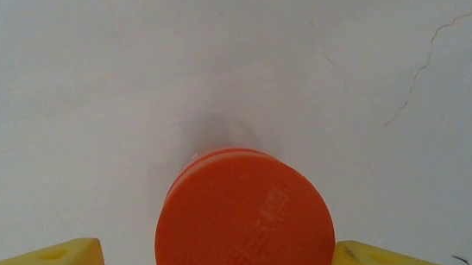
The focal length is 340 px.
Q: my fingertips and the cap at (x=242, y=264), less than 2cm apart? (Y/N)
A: Y
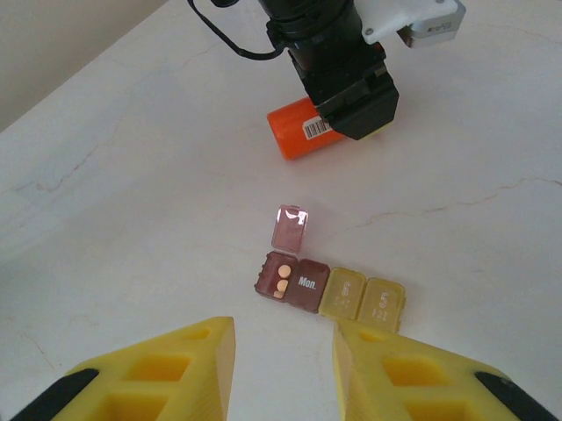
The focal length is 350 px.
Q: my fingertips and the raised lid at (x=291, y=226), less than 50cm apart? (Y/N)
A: Y
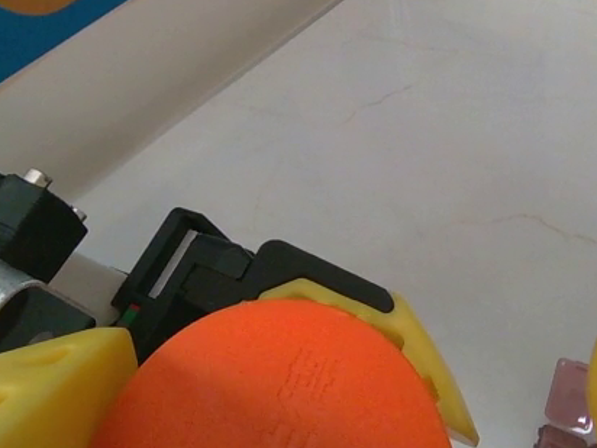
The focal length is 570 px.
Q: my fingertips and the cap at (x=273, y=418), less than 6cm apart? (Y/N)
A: Y
